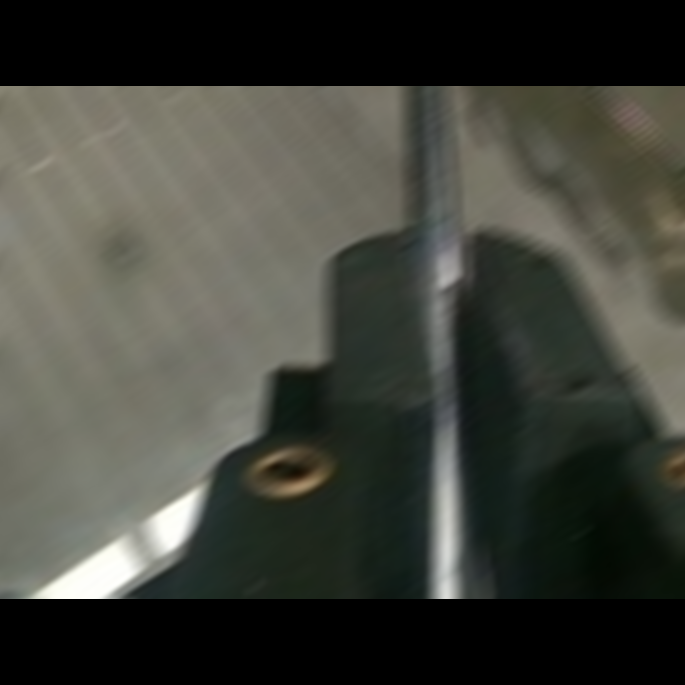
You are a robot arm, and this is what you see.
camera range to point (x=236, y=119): 26 cm
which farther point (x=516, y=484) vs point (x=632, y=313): Point (x=632, y=313)
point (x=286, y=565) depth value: 6 cm
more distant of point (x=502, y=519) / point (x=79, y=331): Point (x=79, y=331)
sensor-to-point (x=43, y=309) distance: 23 cm
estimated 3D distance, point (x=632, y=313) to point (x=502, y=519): 13 cm
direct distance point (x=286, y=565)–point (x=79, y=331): 18 cm
